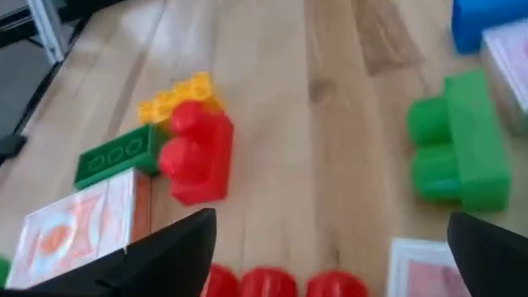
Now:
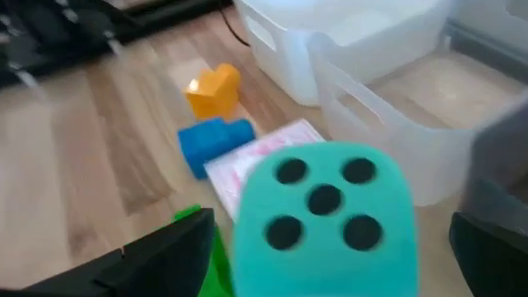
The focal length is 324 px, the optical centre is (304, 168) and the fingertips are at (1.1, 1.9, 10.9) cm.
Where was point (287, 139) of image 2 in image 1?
out of view
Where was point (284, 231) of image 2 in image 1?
out of view
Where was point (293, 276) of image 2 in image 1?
out of view
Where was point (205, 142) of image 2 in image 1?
[493, 0]
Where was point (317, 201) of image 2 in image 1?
out of view
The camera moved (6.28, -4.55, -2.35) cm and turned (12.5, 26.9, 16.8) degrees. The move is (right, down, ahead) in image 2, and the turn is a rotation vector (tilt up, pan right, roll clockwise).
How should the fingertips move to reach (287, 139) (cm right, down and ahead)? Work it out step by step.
In image 1: out of view, so can't triangulate
Estimated depth ≈ 25.9 cm
Right of the camera = (x - centre x) * depth / focal length = (287 - 304) * 25.9 / 324 = -1.4 cm
Down from the camera = (y - centre y) * depth / focal length = (139 - 168) * 25.9 / 324 = -2.3 cm
From the fingertips = (right, down, depth) - fingertips = (-1.4, -2.3, 25.9) - (1.1, 1.9, 10.9) = (-2.5, -4.2, 15.0) cm
Between the fingers? no
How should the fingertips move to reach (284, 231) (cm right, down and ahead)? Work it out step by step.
In image 1: out of view, so can't triangulate
Estimated depth ≈ 13.7 cm
Right of the camera = (x - centre x) * depth / focal length = (284 - 304) * 13.7 / 324 = -0.8 cm
Down from the camera = (y - centre y) * depth / focal length = (231 - 168) * 13.7 / 324 = 2.7 cm
From the fingertips = (right, down, depth) - fingertips = (-0.8, 2.7, 13.7) - (1.1, 1.9, 10.9) = (-1.9, 0.8, 2.8) cm
Between the fingers? no
